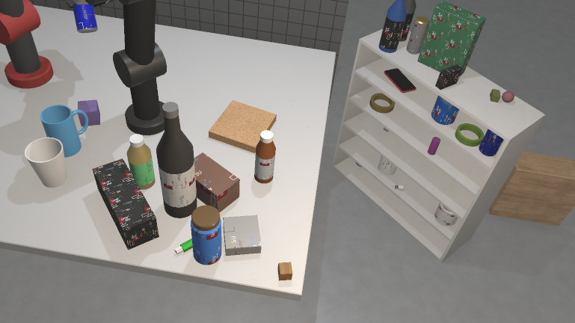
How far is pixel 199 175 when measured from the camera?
1.167m

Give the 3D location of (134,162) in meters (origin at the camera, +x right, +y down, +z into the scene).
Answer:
(-0.345, 0.003, 1.140)

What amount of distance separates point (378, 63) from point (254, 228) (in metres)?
1.205

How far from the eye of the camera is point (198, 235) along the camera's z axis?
39.40 inches

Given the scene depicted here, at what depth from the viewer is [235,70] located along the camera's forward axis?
61.62 inches

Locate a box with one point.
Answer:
(214, 183)

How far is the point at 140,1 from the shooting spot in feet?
3.423

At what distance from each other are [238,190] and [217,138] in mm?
208

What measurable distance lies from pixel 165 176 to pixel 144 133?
306 mm

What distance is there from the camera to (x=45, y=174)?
114.5cm

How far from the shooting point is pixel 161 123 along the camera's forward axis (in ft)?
4.356

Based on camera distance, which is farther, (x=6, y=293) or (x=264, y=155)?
(x=6, y=293)

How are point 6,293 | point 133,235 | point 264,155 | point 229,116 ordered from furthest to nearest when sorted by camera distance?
1. point 6,293
2. point 229,116
3. point 264,155
4. point 133,235

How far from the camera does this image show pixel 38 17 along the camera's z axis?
4.421 feet

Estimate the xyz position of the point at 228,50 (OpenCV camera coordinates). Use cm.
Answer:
(-19.2, -36.0, 163.7)

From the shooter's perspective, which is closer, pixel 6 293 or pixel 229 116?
pixel 229 116

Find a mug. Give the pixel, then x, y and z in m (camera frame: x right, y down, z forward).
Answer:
(63, 128), at (-0.530, -0.079, 1.196)

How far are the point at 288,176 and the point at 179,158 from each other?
340mm

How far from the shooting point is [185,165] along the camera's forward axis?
3.432 ft
